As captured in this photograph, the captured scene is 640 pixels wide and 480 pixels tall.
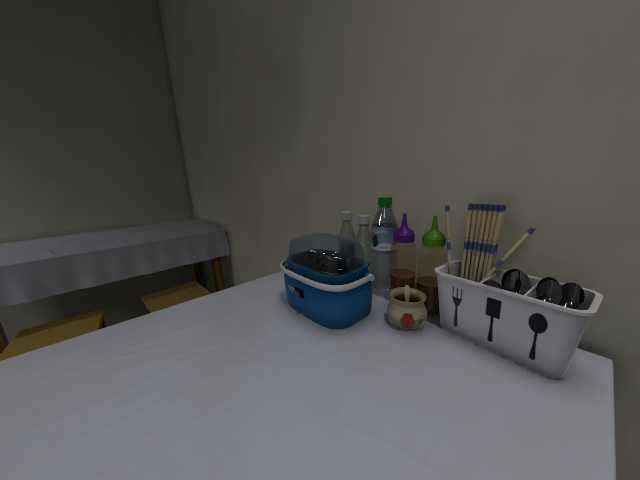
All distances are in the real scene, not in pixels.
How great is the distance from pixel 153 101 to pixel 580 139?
233.9 cm

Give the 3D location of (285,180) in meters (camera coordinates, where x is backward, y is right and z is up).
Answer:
(-0.959, -0.137, 0.236)

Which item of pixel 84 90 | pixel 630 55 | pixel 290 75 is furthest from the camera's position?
pixel 84 90

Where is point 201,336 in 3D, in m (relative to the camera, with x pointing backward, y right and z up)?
(-0.462, -0.226, -0.184)

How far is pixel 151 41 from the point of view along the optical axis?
173.8 cm

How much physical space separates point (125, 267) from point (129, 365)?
1.09m

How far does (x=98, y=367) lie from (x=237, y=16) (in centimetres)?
127.5

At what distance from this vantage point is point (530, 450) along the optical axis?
0.25 meters

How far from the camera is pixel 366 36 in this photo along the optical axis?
585mm

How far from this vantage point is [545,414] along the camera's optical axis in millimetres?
287

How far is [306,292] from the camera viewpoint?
1.592ft

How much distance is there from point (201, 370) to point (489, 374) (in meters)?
0.43

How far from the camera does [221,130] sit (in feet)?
4.36

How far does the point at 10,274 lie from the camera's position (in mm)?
994

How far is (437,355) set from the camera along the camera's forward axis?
1.271 feet

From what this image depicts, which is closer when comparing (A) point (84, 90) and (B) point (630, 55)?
(B) point (630, 55)

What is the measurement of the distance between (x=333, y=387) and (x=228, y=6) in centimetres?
144.5

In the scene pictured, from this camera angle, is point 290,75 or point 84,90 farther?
point 84,90

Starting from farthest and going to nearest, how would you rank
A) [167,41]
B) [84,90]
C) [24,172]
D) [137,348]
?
[167,41], [84,90], [24,172], [137,348]

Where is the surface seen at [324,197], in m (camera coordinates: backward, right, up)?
(-0.807, 0.015, 0.142)

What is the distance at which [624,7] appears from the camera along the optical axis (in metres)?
0.31

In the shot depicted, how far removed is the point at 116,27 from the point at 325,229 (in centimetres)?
209.4

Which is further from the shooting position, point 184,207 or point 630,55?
point 184,207
